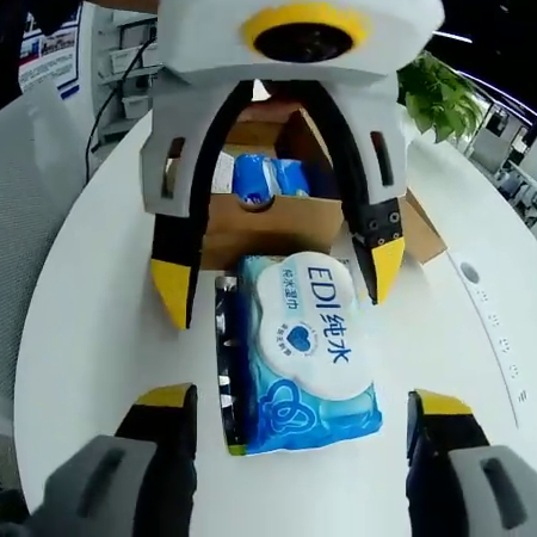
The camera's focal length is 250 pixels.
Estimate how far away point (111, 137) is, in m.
1.692
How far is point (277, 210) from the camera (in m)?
0.191
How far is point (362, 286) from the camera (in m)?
0.268
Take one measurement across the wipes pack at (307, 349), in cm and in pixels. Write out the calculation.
Physical size ≈ 7.1 cm
Opposite edges: (247, 355), (361, 345)
Size in the image = √((361 - 247)² + (355 - 345)²) = 114 px
